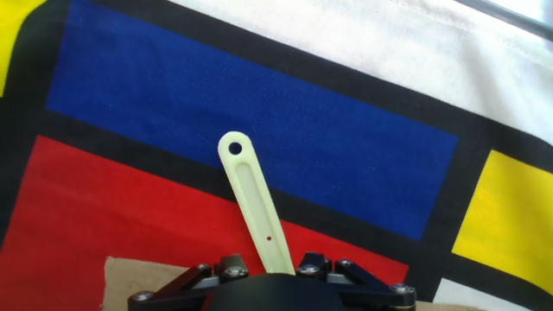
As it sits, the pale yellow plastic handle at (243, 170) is 1.5 cm tall.
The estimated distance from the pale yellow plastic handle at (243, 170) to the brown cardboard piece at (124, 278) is 12.2 cm.
